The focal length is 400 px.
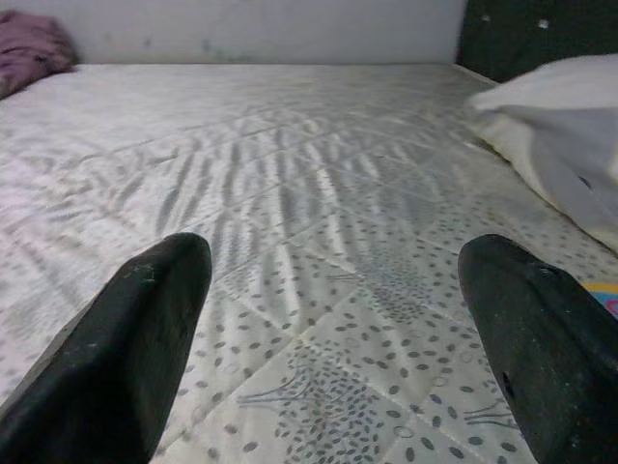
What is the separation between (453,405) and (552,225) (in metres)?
0.304

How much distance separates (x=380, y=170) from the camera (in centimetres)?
56.9

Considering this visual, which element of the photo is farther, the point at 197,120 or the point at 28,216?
the point at 197,120

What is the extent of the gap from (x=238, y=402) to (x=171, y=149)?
47.8cm

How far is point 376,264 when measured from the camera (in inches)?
15.00

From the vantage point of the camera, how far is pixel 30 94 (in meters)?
0.899

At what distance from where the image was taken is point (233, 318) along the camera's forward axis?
0.318 metres

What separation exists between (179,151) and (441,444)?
0.544 metres

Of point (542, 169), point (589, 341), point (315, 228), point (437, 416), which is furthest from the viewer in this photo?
point (542, 169)

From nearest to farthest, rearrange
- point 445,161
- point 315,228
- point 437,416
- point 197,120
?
point 437,416 → point 315,228 → point 445,161 → point 197,120

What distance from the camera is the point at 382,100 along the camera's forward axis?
0.903 m

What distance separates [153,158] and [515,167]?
541 millimetres

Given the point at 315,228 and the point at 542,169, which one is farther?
the point at 542,169

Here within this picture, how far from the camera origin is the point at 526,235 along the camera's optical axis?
43.9 cm

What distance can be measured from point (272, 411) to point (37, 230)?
34.6 centimetres

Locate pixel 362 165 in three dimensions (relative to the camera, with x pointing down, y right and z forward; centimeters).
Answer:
(-9.7, 7.6, 58.4)

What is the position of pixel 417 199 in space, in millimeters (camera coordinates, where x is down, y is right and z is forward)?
(-39, 135, 497)

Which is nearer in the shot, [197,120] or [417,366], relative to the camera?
[417,366]

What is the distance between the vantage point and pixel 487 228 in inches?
17.48

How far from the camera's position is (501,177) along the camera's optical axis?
0.568 metres

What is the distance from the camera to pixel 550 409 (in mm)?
66

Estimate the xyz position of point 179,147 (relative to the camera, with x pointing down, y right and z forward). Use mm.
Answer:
(-134, -214, 631)

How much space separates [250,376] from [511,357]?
0.735 ft
